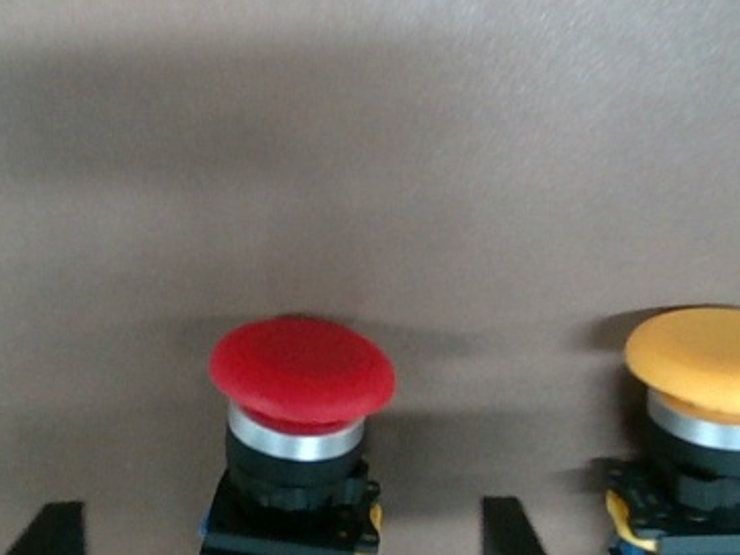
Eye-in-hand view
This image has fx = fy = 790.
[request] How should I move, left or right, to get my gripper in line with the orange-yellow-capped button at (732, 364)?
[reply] I'd say right.
